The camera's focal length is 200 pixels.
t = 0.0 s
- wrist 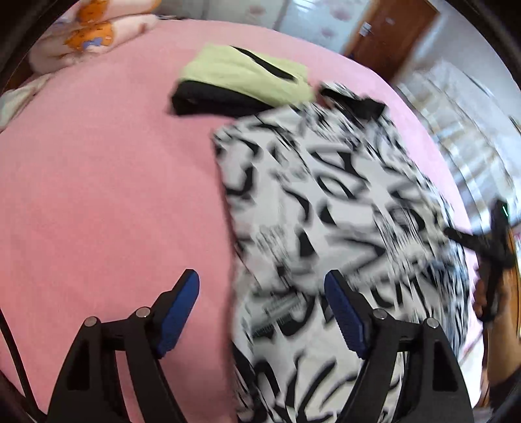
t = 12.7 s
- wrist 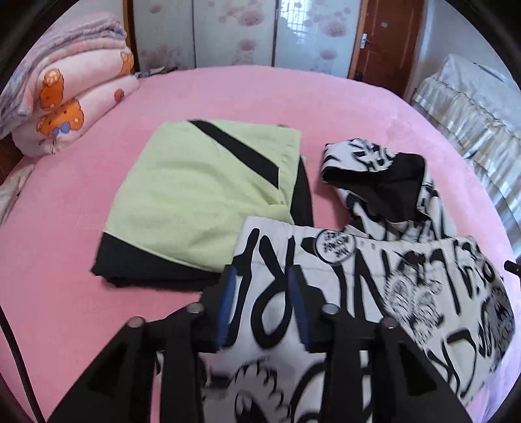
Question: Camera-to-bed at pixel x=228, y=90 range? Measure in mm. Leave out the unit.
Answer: 560

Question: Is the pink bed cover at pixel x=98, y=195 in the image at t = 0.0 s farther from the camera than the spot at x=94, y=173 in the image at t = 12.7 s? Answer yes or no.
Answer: No

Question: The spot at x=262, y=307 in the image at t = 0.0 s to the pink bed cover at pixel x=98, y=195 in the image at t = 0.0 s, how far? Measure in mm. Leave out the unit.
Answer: 237

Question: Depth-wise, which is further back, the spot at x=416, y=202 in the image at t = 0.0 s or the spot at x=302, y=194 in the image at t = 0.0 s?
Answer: spot at x=416, y=202 in the image at t = 0.0 s

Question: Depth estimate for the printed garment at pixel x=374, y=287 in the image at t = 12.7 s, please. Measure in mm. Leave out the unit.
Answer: 180

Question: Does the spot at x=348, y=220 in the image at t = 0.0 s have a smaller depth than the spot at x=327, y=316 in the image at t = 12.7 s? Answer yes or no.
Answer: No

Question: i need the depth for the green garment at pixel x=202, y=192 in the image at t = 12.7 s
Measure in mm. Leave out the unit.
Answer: 215

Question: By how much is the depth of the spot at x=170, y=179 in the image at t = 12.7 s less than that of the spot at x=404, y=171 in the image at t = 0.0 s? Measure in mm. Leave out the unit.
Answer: 156

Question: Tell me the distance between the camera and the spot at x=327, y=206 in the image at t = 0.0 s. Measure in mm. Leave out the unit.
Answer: 245

